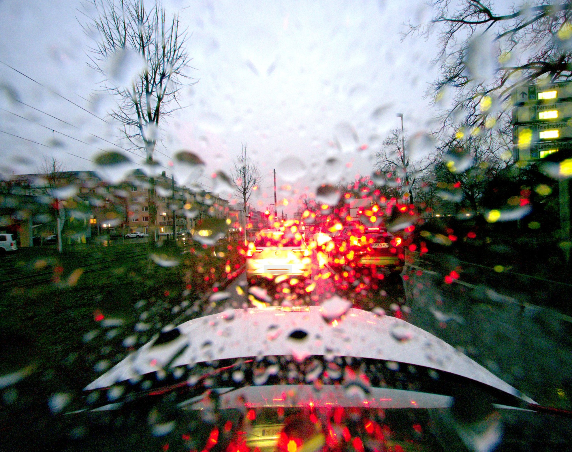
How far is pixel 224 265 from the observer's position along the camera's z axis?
7.63m

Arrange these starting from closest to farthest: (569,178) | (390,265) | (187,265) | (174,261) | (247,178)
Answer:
(390,265) < (187,265) < (174,261) < (247,178) < (569,178)

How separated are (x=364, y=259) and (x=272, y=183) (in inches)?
1051

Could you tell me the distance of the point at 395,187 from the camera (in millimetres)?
14230

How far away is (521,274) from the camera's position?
6067 millimetres

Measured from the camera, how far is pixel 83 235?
3475cm

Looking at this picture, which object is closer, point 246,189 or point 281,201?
point 246,189

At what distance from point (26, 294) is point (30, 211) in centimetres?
3700

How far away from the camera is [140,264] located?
8.90 meters

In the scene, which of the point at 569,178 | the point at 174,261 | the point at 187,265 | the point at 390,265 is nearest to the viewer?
the point at 390,265

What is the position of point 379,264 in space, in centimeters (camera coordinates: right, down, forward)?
(253, 111, 602)

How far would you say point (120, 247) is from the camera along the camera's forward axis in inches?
743

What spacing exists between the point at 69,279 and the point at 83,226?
38596 millimetres

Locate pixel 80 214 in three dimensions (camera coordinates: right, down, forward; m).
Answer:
(-33.71, -1.64, 34.49)

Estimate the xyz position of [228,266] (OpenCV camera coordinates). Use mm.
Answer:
(-2052, 1390, 7183)

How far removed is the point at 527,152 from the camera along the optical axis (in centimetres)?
633

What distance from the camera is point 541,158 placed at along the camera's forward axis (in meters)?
6.28

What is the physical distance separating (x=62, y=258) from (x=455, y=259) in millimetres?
19554

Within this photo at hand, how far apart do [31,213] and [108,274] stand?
118 ft

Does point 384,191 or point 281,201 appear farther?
point 281,201

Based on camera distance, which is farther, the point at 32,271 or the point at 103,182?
the point at 103,182

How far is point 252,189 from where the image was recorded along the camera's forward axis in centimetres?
1460

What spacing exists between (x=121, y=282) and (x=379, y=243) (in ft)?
24.2
